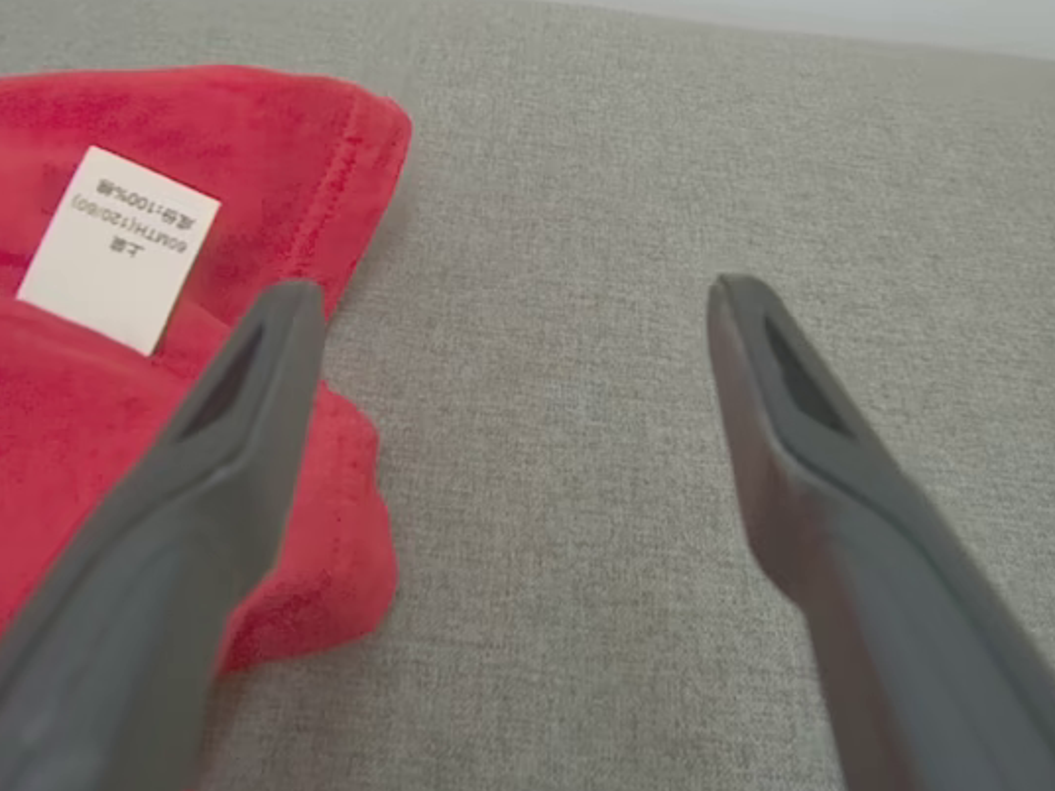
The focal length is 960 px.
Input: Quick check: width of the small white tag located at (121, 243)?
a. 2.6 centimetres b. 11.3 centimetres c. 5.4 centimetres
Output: a.
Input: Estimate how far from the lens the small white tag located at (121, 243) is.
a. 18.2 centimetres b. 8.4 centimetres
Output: a.
